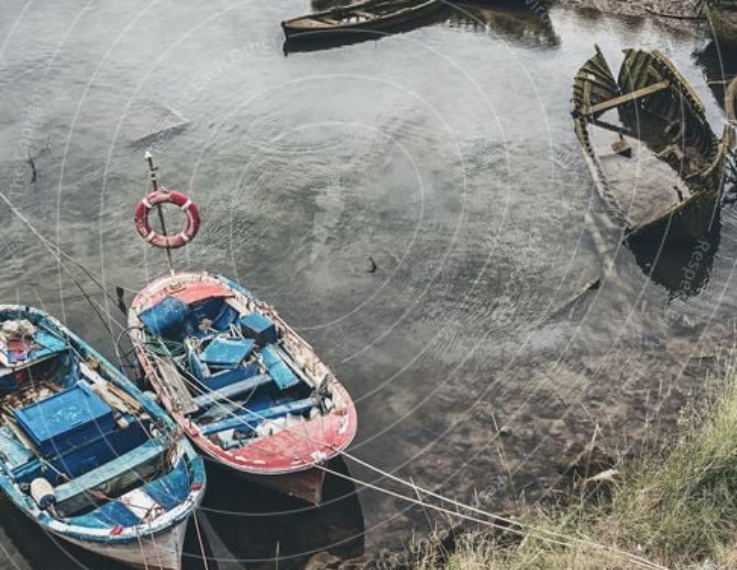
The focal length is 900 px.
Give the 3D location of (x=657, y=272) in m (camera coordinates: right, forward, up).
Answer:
(7.49, 23.68, 0.34)

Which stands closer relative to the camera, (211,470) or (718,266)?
(211,470)

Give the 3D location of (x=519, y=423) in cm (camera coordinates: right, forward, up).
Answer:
(320, 1937, -295)

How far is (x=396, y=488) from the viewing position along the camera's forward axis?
17.9 m

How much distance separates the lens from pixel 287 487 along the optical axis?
16876 millimetres

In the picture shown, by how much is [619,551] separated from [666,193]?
14816 millimetres

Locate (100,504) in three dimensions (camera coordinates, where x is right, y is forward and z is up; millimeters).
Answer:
(-4850, 16112, -3966)

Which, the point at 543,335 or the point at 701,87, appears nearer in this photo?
the point at 543,335

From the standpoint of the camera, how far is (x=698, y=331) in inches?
857

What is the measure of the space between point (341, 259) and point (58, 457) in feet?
32.4

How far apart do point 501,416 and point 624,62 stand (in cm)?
1596

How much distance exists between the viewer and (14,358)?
19077 millimetres

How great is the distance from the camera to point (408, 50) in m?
35.2

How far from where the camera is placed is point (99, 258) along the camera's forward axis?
2400cm

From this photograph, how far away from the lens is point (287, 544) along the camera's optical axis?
16.8m

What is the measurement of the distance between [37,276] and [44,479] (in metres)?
8.62

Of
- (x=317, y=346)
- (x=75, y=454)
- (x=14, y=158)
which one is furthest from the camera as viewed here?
(x=14, y=158)

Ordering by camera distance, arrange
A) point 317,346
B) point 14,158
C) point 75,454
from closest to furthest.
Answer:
point 75,454
point 317,346
point 14,158

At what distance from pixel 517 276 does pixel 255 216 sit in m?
7.61

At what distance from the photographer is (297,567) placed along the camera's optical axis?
16.4m

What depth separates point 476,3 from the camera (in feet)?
125

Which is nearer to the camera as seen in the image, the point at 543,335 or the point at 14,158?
the point at 543,335

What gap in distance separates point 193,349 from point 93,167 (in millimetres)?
11281
